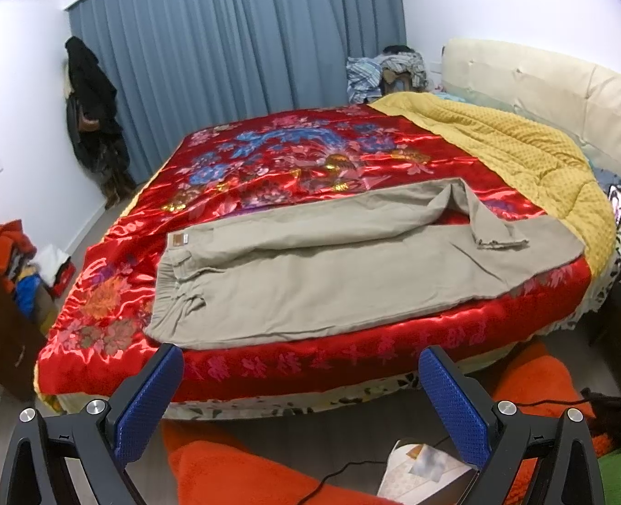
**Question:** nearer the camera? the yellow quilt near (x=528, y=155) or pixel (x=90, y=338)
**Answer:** pixel (x=90, y=338)

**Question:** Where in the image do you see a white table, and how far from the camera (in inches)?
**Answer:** There isn't a white table in this view.

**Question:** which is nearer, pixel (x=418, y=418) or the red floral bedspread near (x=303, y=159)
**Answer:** pixel (x=418, y=418)

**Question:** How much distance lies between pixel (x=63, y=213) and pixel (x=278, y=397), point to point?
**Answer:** 93.6 inches

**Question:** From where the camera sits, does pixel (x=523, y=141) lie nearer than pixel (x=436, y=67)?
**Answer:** yes

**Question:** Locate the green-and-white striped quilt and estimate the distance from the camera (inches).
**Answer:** I can't find the green-and-white striped quilt in this picture.

